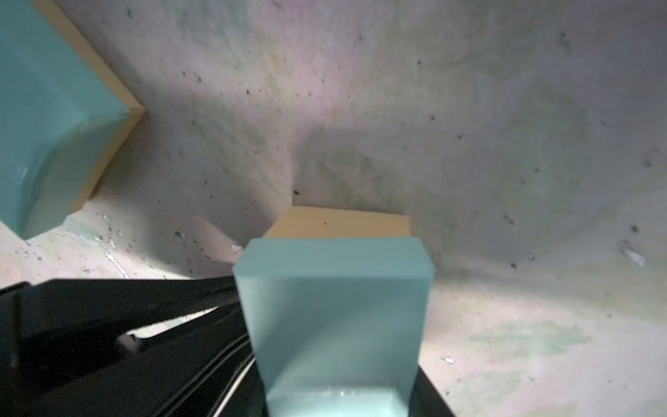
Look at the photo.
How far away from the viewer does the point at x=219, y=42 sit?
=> About 9.1 cm.
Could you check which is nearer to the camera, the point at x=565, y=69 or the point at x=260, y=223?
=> The point at x=565, y=69.
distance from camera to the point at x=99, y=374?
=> About 7.2 cm.
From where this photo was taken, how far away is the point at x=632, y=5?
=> About 6.6 cm.
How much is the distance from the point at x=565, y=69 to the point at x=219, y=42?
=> About 10.4 cm.
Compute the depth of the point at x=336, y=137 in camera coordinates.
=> About 9.5 cm.
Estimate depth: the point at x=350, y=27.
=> About 8.1 cm.
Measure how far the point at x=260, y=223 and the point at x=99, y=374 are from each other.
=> About 6.8 cm.
